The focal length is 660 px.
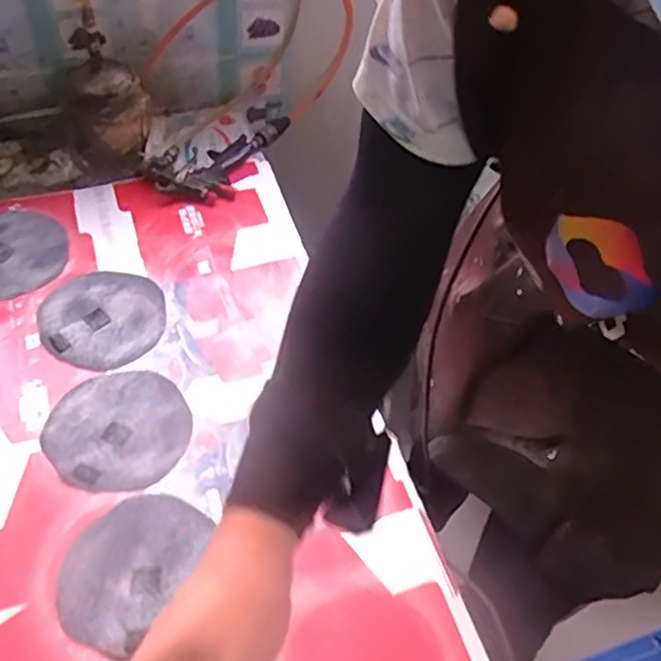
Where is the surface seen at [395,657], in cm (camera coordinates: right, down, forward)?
(5.9, 29.4, 59.1)

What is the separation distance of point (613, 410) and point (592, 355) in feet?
0.160

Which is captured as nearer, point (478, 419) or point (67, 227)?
point (478, 419)

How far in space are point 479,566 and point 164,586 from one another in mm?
471

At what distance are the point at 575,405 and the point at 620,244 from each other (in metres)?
0.233

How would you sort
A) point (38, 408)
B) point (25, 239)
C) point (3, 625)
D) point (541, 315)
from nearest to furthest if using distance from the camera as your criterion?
point (541, 315)
point (3, 625)
point (38, 408)
point (25, 239)

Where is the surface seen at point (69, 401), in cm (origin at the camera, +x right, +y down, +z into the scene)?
(-29.3, 8.0, 74.0)

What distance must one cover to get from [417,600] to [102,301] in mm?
517

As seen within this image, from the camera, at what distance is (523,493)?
0.700 m

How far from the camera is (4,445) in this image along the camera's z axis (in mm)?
690

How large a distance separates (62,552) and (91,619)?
0.248 ft

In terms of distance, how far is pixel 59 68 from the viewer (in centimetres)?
115.7

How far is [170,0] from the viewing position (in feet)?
3.333

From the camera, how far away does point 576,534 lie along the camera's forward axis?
2.084ft

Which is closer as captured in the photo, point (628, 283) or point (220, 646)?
point (220, 646)

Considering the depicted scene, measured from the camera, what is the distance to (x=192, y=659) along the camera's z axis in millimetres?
313

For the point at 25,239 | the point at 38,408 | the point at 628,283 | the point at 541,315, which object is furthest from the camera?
the point at 25,239

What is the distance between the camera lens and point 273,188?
1.024 m

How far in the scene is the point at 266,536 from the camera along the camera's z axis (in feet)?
1.158

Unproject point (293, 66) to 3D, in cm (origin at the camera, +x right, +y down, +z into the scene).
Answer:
(-6.5, -46.3, 115.2)

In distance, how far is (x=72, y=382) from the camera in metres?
0.756

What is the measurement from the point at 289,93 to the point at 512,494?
0.818 metres

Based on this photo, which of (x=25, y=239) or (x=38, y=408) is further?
(x=25, y=239)
